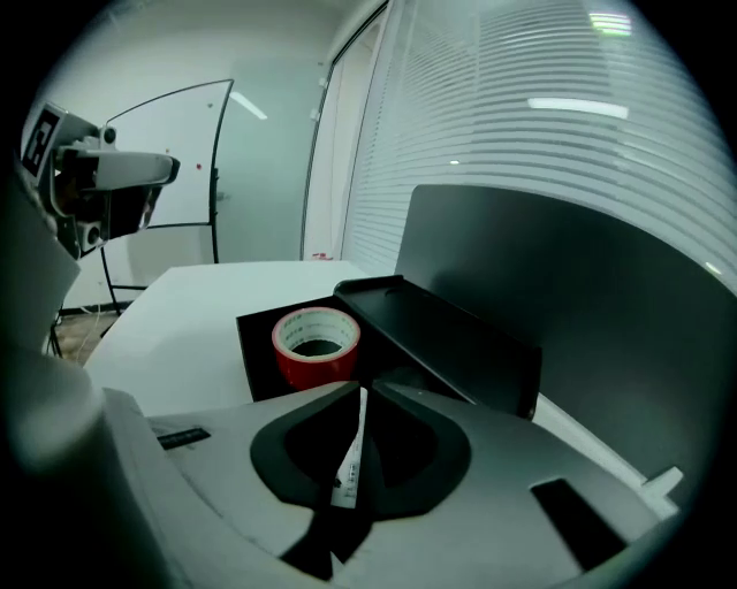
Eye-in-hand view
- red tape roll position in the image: 316,344
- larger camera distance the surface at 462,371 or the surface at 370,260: The surface at 370,260
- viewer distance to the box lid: 6.5 inches
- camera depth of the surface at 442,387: 4.7 inches
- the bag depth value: Not found
